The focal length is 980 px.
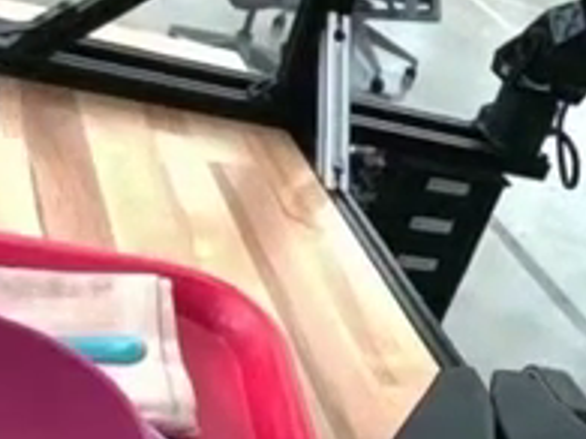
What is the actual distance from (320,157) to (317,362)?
280mm

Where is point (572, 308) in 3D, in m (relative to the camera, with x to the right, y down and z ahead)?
(0.824, 0.260, 2.779)

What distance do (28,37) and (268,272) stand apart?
0.947 ft

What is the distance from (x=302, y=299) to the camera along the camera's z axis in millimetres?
609

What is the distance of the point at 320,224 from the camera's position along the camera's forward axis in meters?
0.712

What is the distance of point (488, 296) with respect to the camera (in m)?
2.695

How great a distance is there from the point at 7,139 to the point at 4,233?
0.162 meters

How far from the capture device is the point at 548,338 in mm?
2589

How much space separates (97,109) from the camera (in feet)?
2.540

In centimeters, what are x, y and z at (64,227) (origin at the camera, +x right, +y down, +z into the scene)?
(-13.4, 0.5, 60.2)

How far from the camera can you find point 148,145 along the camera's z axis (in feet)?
2.441

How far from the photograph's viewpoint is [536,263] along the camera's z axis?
298.9cm

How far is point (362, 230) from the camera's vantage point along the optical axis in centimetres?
72.9

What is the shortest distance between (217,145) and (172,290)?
252 mm

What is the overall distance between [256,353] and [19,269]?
0.130m

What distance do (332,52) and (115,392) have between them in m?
0.542

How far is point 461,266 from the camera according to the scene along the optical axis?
96.1 cm

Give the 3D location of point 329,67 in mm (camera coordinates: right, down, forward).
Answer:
(32, -124, 809)
